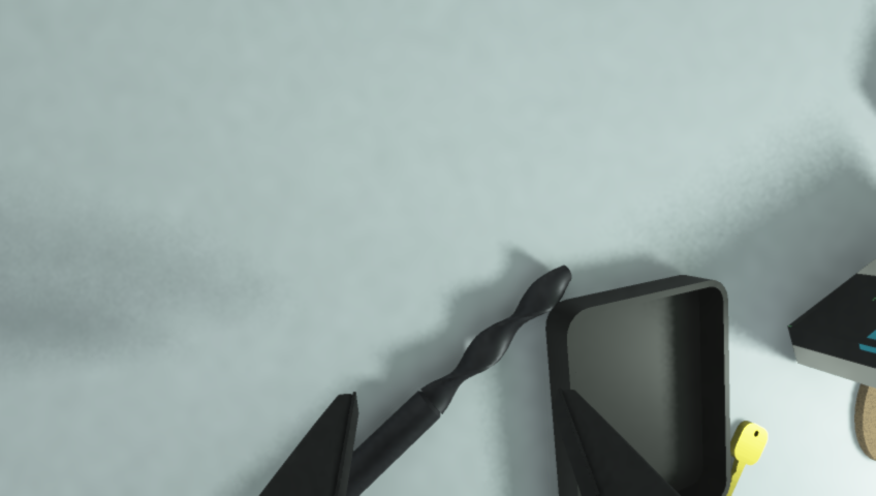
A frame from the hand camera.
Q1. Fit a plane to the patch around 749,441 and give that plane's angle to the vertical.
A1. 89 deg

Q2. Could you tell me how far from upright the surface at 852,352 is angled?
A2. 0 deg

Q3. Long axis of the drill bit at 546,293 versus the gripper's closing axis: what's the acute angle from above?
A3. 38 deg

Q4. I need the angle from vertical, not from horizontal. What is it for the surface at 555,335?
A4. 0 deg

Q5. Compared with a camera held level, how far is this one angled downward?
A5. 71 deg

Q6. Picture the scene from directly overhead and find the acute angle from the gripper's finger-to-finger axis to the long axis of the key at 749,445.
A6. 61 deg

